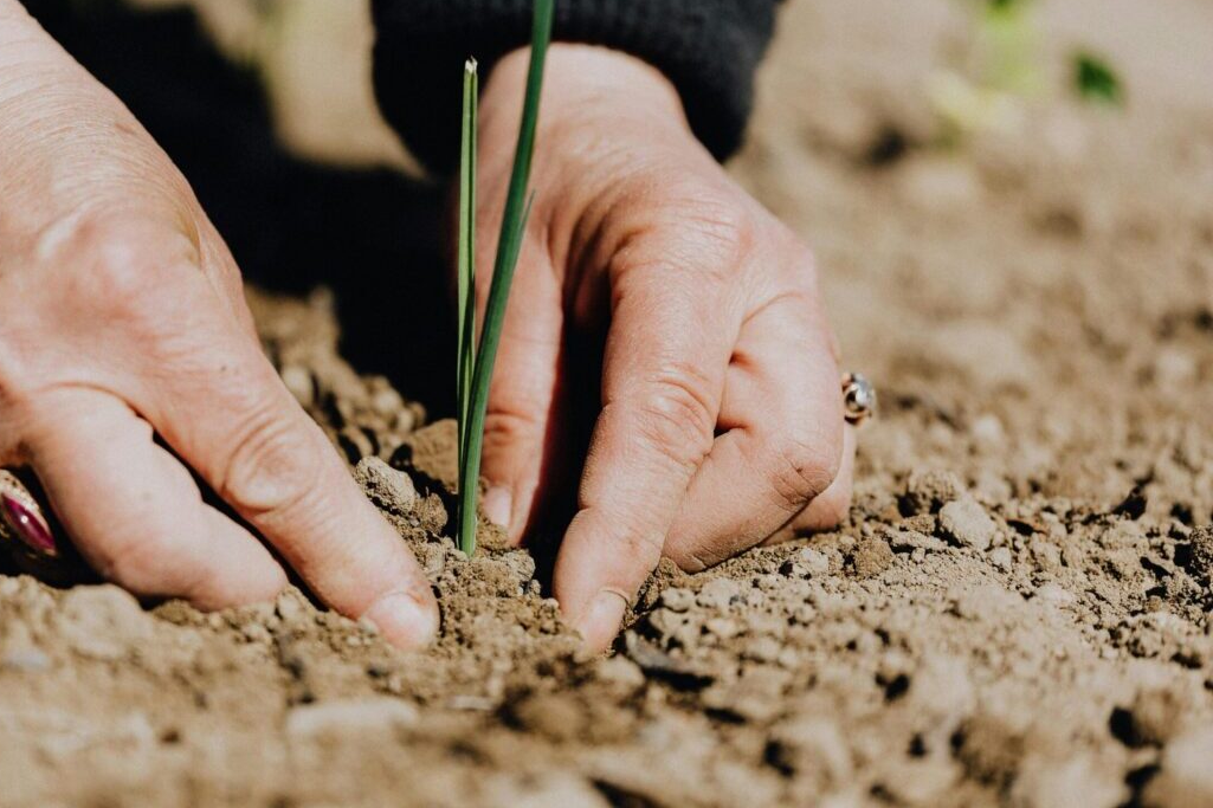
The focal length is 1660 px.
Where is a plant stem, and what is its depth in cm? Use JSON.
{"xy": [466, 241], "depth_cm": 31.6}
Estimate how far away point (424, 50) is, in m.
0.440
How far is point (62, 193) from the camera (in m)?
0.304
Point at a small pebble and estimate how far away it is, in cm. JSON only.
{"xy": [349, 717], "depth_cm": 27.2}
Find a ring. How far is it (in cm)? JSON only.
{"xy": [19, 515], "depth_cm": 29.6}
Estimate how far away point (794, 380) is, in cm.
34.5
